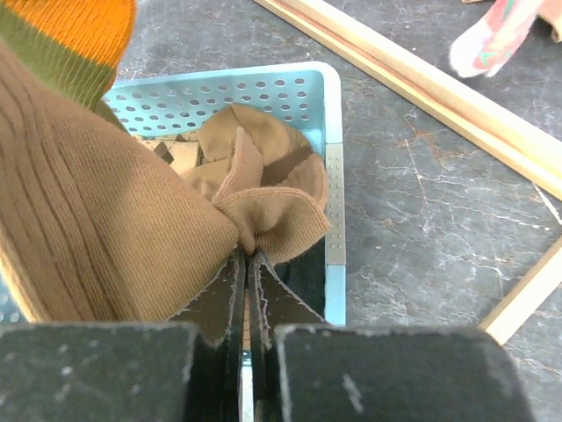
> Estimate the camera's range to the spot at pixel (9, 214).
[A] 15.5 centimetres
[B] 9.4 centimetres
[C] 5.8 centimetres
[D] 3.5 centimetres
[B]
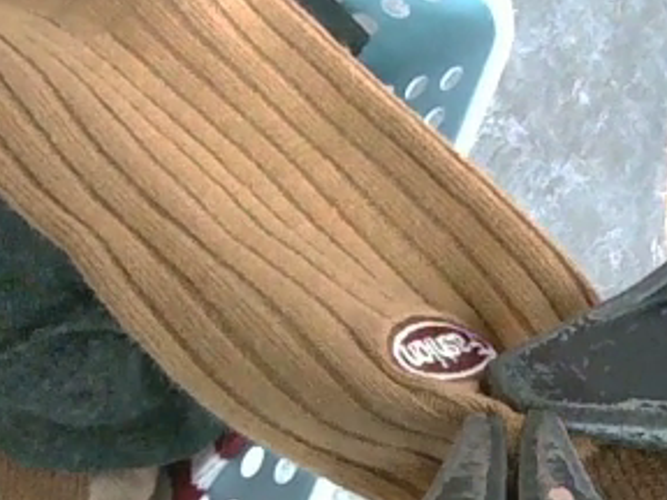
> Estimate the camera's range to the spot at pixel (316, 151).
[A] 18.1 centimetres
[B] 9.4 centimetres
[A]
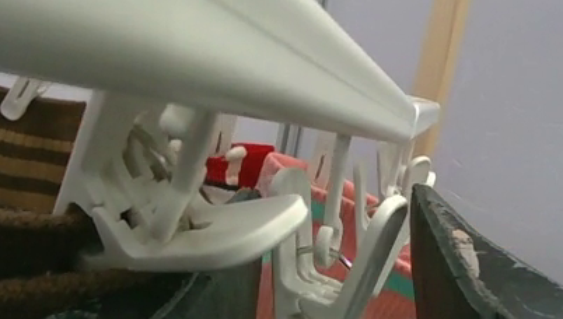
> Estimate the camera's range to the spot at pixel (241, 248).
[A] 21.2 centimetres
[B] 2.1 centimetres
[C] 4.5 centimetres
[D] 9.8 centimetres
[D]
